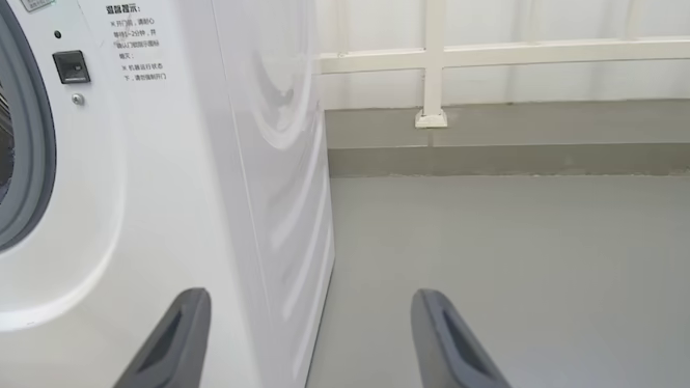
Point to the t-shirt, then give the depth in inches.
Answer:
no t-shirt in this image
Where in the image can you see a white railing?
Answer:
[616, 46]
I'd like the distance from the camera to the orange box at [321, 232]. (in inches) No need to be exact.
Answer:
no orange box in view
